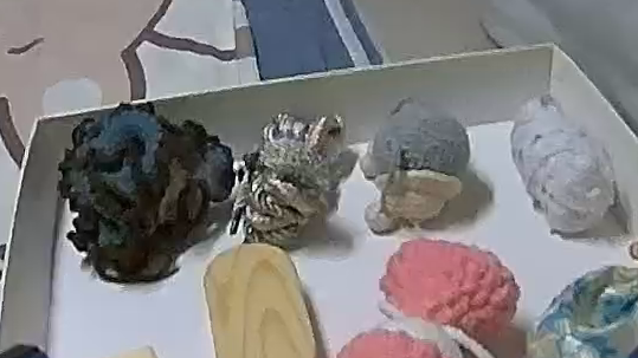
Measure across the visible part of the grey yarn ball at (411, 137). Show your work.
Actual span ≈ 4.8 cm
Opposite edges: (374, 138), (468, 136)
Span in pixels = √((468 - 374)² + (138 - 136)²) = 94 px
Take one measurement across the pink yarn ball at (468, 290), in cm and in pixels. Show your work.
Actual span ≈ 5.9 cm
Opposite edges: (388, 262), (516, 307)
Span in pixels = √((516 - 388)² + (307 - 262)²) = 136 px
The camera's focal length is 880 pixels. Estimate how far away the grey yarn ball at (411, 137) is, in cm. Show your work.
Depth = focal length · actual span / span in pixels = 880 · 4.8 / 94 = 44.9 cm
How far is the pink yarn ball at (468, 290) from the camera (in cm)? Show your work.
Depth = focal length · actual span / span in pixels = 880 · 5.9 / 136 = 38.2 cm
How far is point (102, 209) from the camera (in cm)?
41.6
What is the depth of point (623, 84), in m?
0.49
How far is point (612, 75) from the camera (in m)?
0.50
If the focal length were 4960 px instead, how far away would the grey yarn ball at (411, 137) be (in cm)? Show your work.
Depth = focal length · actual span / span in pixels = 4960 · 4.8 / 94 = 253.3 cm
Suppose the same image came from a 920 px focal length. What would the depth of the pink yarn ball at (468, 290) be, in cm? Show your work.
Depth = focal length · actual span / span in pixels = 920 · 5.9 / 136 = 39.9 cm
